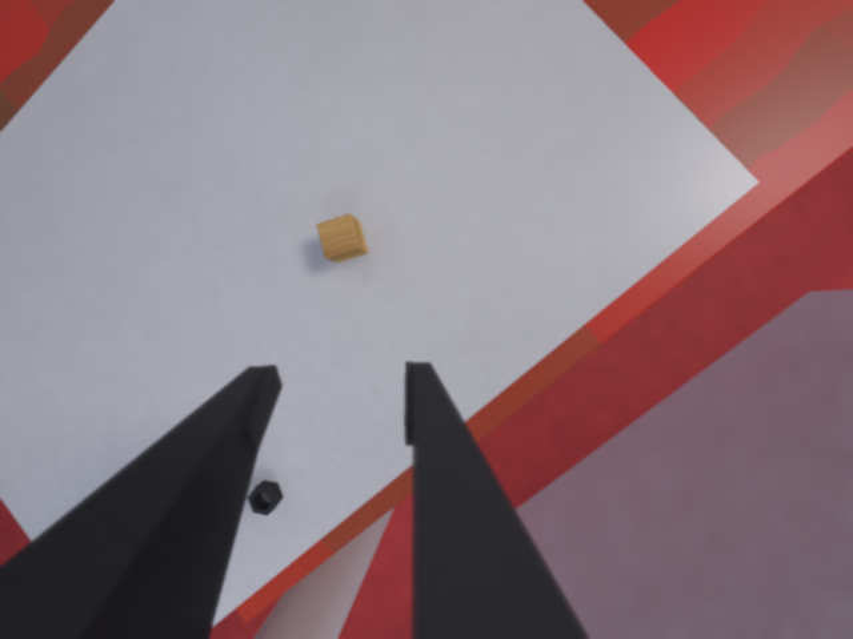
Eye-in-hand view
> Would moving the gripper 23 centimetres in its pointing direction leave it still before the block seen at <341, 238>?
no
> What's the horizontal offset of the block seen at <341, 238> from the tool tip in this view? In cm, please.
2.6 centimetres left
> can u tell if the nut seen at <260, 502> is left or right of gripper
left
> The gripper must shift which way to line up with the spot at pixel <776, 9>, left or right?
right
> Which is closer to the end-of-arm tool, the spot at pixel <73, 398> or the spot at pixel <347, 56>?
the spot at pixel <347, 56>
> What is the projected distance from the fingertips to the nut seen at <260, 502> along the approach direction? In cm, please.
7.6 centimetres
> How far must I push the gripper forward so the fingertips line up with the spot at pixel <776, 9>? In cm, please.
20.9 centimetres
